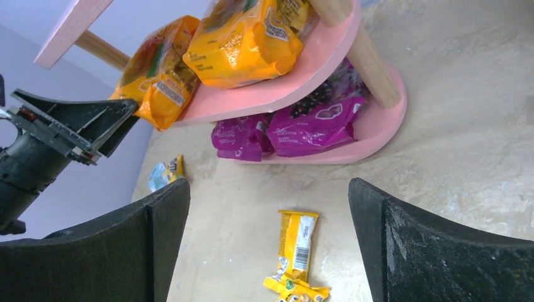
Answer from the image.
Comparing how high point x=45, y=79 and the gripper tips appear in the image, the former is higher.
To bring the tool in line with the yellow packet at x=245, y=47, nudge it left.
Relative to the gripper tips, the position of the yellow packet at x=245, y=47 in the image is higher.
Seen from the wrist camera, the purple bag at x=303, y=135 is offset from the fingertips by 44 mm right.
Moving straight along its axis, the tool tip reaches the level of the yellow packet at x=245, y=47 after 130 mm.
